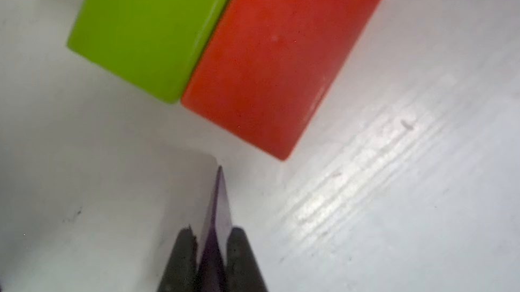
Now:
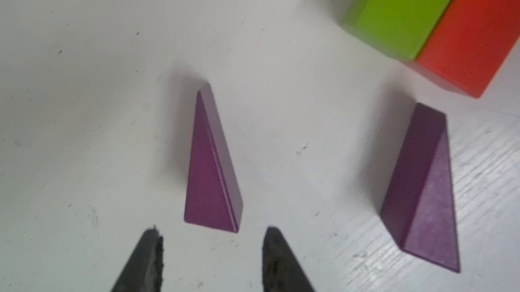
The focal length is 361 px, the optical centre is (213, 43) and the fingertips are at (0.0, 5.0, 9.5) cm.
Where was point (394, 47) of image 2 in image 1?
[145, 79]
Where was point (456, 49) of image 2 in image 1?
[243, 79]
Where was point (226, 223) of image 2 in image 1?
out of view
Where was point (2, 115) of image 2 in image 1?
out of view
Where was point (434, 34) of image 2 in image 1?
[205, 55]
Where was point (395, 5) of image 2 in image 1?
out of view
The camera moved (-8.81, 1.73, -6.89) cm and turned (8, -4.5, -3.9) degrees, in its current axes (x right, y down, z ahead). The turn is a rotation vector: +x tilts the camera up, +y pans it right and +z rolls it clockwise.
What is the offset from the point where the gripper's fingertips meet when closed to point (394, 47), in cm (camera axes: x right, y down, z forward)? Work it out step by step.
Match in image 1: (145, 79)
Lens distortion: small
With the camera's turn undone = (145, 79) rotated by (-8, 4.5, 3.9) degrees = (169, 126)
Parallax in x = 169 - 394 = -225 px
Pixels from centre = 169 - 213 = -44 px
Depth = (focal length · move right - pixels from centre · move ahead) / parallax = (361 · (-8.81) - (-44) · (-6.89)) / (-225) = (-3180.41 - 303.16) / (-225) = -3483.57 / (-225) = 15.5 cm
Right of the camera = (x - centre x) · depth / focal length = (394 - 213) · 15.5 / 361 = 7.8 cm
Down from the camera = (y - centre y) · depth / focal length = (47 - 43) · 15.5 / 361 = 0.2 cm
From the fingertips = (right, down, depth) - fingertips = (7.8, 0.2, 15.5) - (0.0, 5.0, 9.5) = (7.8, -4.8, 6.0) cm
Between the fingers? no
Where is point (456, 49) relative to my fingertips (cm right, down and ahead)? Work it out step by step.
Match in image 1: (243, 79)
Lens distortion: small
With the camera's turn undone = (243, 79) rotated by (-8, 4.5, 3.9) degrees = (269, 135)
Parallax in x = 269 - 456 = -187 px
Pixels from centre = 269 - 213 = 56 px
Depth = (focal length · move right - pixels from centre · move ahead) / parallax = (361 · (-8.81) - 56 · (-6.89)) / (-187) = (-3180.41 - (-385.84)) / (-187) = -2794.57 / (-187) = 14.9 cm
Right of the camera = (x - centre x) · depth / focal length = (456 - 213) · 14.9 / 361 = 10.0 cm
Down from the camera = (y - centre y) · depth / focal length = (49 - 43) · 14.9 / 361 = 0.2 cm
From the fingertips = (right, down, depth) - fingertips = (10.0, 0.2, 14.9) - (0.0, 5.0, 9.5) = (10.0, -4.8, 5.4) cm
Between the fingers? no
